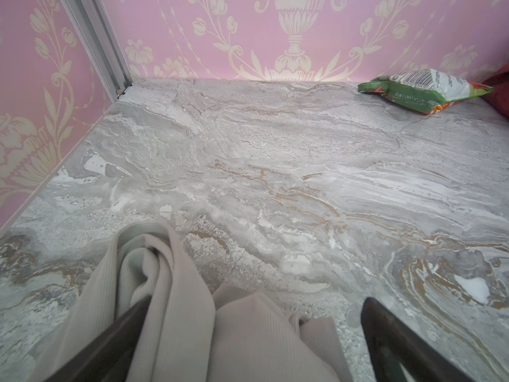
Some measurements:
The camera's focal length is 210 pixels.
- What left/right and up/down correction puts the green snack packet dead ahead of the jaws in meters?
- 0.214 meters to the right and 0.069 meters up in the tool frame.
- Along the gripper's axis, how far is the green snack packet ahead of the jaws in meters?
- 0.221 meters along the approach axis.
